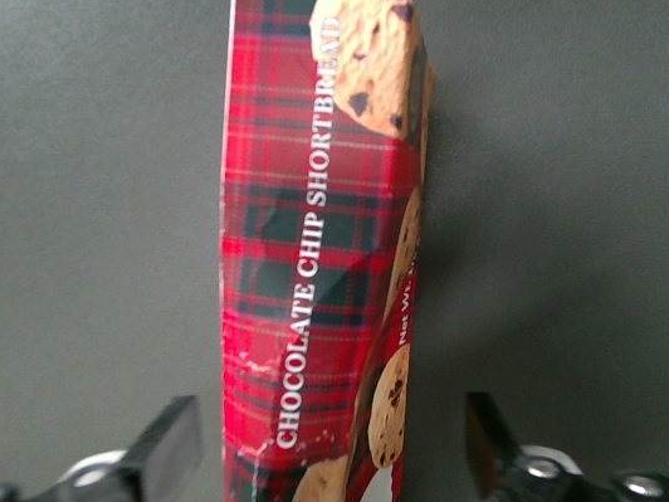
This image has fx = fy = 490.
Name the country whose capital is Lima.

Lima is the capital of Peru.

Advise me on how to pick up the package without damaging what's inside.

Grip its sides gently; don't crush it.

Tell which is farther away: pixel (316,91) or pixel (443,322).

pixel (443,322)

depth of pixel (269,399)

0.117 metres

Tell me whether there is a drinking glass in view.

No, there isn't.

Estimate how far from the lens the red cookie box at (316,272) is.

0.113 metres

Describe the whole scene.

A long red tartan package of chocolate chip shortbread lies on a plain dark grey surface, with pictures of cookies along its side. The two dark fingers of a gripper reach in from the bottom corners, one on each side of the package.

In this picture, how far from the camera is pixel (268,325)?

0.116 metres

